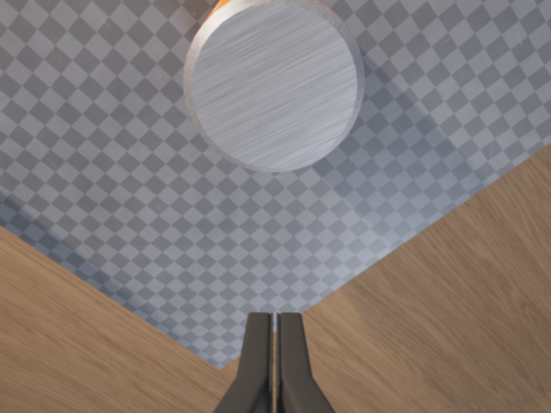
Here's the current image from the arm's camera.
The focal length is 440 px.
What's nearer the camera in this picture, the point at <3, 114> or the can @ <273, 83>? the can @ <273, 83>
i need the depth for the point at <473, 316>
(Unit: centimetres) 167.4 centimetres
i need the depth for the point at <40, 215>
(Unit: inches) 12.8 inches
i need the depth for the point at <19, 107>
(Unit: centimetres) 28.3 centimetres
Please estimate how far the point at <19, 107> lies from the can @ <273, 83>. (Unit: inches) 7.8 inches
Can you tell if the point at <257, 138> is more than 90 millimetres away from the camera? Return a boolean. true
